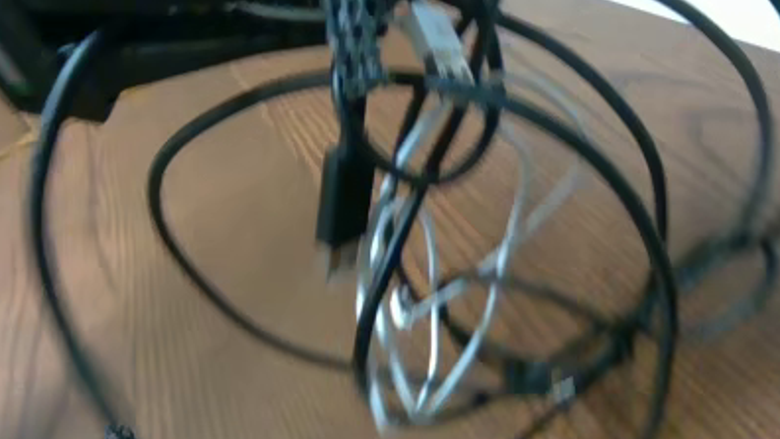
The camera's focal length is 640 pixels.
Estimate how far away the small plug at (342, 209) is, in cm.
15.0
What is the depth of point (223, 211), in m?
0.547
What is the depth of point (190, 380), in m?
0.408
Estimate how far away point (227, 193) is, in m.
0.567
